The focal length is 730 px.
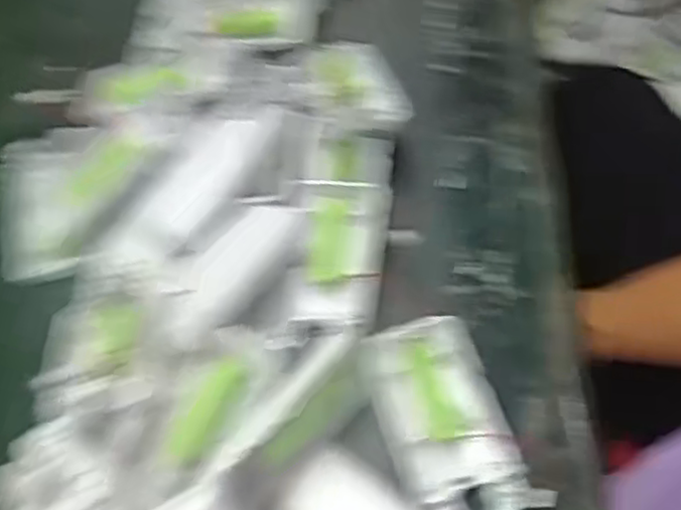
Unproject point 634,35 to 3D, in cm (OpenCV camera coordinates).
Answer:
(30.5, -22.8, 73.6)

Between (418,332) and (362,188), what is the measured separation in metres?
0.082

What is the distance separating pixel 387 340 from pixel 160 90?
194mm

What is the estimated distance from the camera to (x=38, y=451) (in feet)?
1.026

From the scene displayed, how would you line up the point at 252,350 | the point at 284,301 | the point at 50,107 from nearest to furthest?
the point at 252,350 → the point at 284,301 → the point at 50,107

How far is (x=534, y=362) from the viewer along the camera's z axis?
35.6cm

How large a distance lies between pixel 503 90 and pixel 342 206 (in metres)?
0.136

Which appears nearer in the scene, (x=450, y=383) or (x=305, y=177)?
(x=450, y=383)

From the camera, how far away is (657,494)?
40.8 cm

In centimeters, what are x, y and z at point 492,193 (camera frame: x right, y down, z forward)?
(8.5, -3.5, 40.4)

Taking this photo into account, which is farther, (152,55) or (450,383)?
(152,55)

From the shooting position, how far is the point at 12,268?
1.293ft

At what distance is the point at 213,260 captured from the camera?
371 mm

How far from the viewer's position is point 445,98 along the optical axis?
434 millimetres

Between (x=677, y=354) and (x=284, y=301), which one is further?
(x=677, y=354)

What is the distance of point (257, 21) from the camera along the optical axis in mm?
446

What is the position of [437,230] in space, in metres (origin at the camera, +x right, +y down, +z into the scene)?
(0.053, -0.013, 0.391)

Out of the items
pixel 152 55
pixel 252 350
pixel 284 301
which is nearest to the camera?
pixel 252 350

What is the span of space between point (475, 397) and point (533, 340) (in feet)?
0.143

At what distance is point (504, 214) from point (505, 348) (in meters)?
0.079

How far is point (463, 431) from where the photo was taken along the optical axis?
0.341 metres

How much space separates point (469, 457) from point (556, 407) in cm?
4.9

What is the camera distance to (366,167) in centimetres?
40.4
